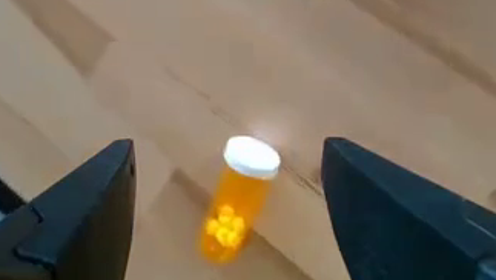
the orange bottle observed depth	26.3 cm.
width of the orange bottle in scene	2.6 cm.
